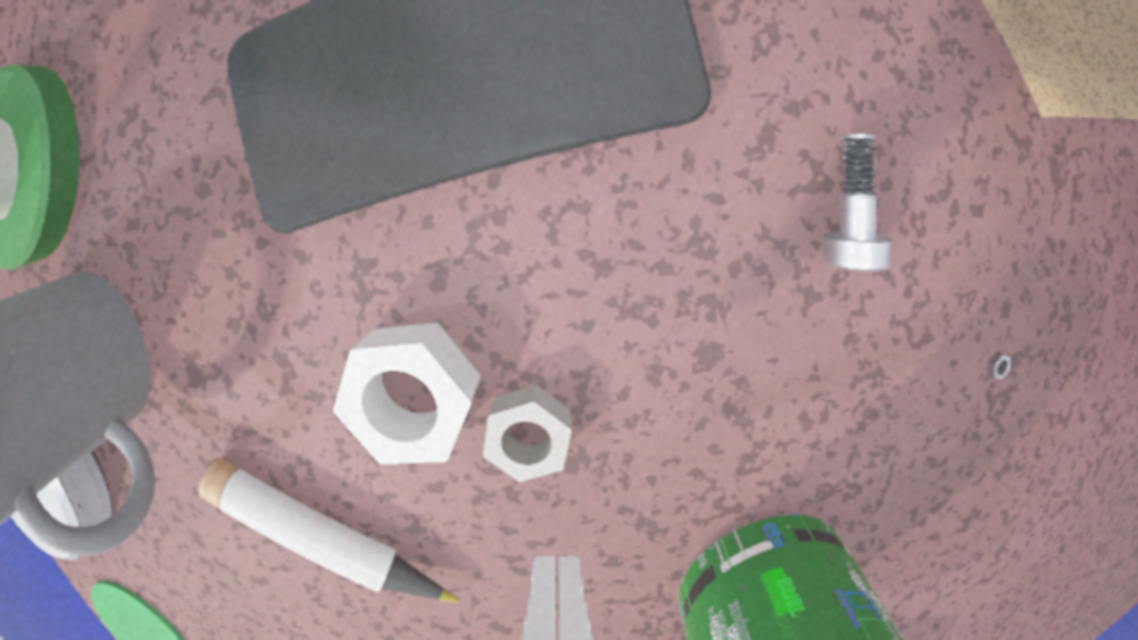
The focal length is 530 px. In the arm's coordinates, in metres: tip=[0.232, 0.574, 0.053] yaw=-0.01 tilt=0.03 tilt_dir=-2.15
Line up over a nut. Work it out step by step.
Nut: pixel (523, 454)
Where the gripper would land: (559, 455)
Error right in the picture: about -0.011 m
Error up in the picture: about 0.005 m
Picture right, in the arm's axes = (cos(yaw), sin(yaw)) = (cos(-0.01), sin(-0.01)) = (1.000, -0.010)
Picture up, in the arm's axes = (-sin(yaw), cos(yaw)) = (0.010, 1.000)
Move = error right * picture right + error up * picture up = -0.011 * (1.000, -0.010) + 0.005 * (0.010, 1.000) = (-0.011, 0.005) m
Goal = tip + move = (0.232, 0.574) + (-0.011, 0.005) = (0.221, 0.579) m
Length of the move = sqrt((-0.011)^2 + 0.005^2) = 0.012 m
Lined up before the move (within 0.02 m)? 0.012 < 0.02, so yes
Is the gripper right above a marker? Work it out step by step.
Marker: pixel (313, 534)
Where the gripper would land: (559, 455)
Error right in the picture: about -0.092 m
Error up in the picture: about -0.031 m
Picture right, in the arm's axes = (cos(yaw), sin(yaw)) = (cos(-0.01), sin(-0.01)) = (1.000, -0.010)
Picture up, in the arm's axes = (-sin(yaw), cos(yaw)) = (0.010, 1.000)
Move = error right * picture right + error up * picture up = -0.092 * (1.000, -0.010) + (-0.031) * (0.010, 1.000) = (-0.092, -0.030) m
Goal = tip + move = (0.232, 0.574) + (-0.092, -0.030) = (0.140, 0.544) m
Length of the move = sqrt((-0.092)^2 + (-0.030)^2) = 0.097 m
Lined up (within 0.02 m)? 0.097 >= 0.02, so no
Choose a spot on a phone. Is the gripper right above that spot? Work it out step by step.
Phone: pixel (447, 91)
Where the gripper would land: (559, 455)
Error right in the picture: about -0.031 m
Error up in the picture: about 0.119 m
Picture right, in the arm's axes = (cos(yaw), sin(yaw)) = (cos(-0.01), sin(-0.01)) = (1.000, -0.010)
Picture up, in the arm's axes = (-sin(yaw), cos(yaw)) = (0.010, 1.000)
Move = error right * picture right + error up * picture up = -0.031 * (1.000, -0.010) + 0.119 * (0.010, 1.000) = (-0.030, 0.119) m
Goal = tip + move = (0.232, 0.574) + (-0.030, 0.119) = (0.202, 0.693) m
Length of the move = sqrt((-0.030)^2 + 0.119^2) = 0.123 m
Lined up (within 0.02 m)? 0.123 >= 0.02, so no
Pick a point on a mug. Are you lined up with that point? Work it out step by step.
Mug: pixel (70, 402)
Where the gripper would land: (559, 455)
Error right in the picture: about -0.167 m
Error up in the picture: about 0.033 m
Picture right, in the arm's axes = (cos(yaw), sin(yaw)) = (cos(-0.01), sin(-0.01)) = (1.000, -0.010)
Picture up, in the arm's axes = (-sin(yaw), cos(yaw)) = (0.010, 1.000)
Move = error right * picture right + error up * picture up = -0.167 * (1.000, -0.010) + 0.033 * (0.010, 1.000) = (-0.167, 0.035) m
Goal = tip + move = (0.232, 0.574) + (-0.167, 0.035) = (0.065, 0.609) m
Length of the move = sqrt((-0.167)^2 + 0.035^2) = 0.171 m
Lined up (within 0.02 m)? 0.171 >= 0.02, so no
